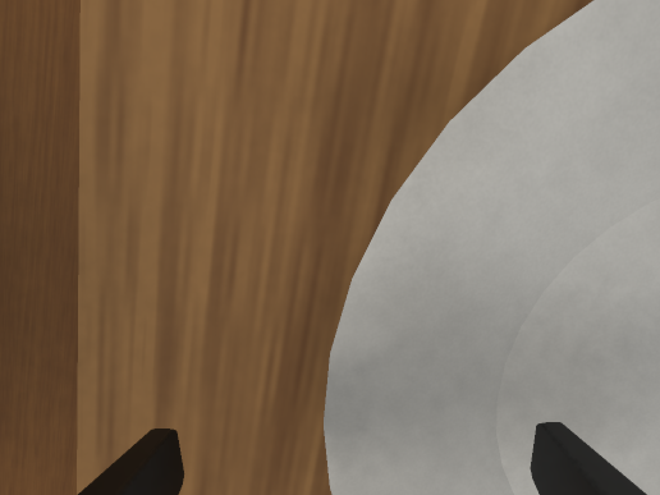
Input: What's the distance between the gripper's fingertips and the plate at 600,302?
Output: Approximately 2.8 in.
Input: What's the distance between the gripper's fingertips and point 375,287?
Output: Approximately 1.4 in.
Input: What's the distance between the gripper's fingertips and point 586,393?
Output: Approximately 2.7 in.
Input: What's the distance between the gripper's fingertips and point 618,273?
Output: Approximately 3.0 in.
